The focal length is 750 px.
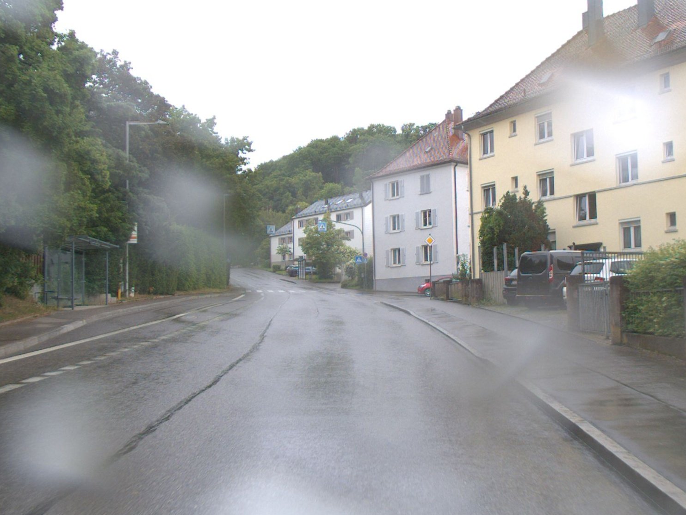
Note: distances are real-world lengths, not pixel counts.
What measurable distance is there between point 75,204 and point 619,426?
1590cm

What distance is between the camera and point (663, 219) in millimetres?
30663

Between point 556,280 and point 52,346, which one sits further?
point 556,280

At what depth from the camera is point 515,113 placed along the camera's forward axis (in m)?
38.0

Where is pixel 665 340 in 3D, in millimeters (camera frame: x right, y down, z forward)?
(5101, 1253, 11631)

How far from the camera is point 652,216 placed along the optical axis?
31.1 metres

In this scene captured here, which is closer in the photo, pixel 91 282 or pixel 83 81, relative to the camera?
pixel 83 81

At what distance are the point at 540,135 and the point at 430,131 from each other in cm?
2910

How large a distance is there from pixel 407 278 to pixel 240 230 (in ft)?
54.3

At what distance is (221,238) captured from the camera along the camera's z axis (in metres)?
68.4

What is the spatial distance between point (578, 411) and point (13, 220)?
47.6ft

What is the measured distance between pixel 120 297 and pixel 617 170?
23.0m

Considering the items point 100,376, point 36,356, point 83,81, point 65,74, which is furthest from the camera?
point 83,81

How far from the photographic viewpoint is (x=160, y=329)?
19440mm

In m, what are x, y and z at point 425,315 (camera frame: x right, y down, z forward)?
(2.73, 1.82, 24.70)

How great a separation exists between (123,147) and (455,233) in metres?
27.9

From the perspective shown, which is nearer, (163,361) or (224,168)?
(163,361)

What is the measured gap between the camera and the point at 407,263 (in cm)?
6231

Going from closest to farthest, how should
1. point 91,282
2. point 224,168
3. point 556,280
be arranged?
point 556,280 < point 91,282 < point 224,168

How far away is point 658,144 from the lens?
101 ft

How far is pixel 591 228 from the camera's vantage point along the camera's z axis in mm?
33825

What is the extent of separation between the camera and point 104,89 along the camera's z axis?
40.6 metres

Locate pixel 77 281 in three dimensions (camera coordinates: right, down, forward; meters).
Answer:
(-10.83, 0.95, 30.89)
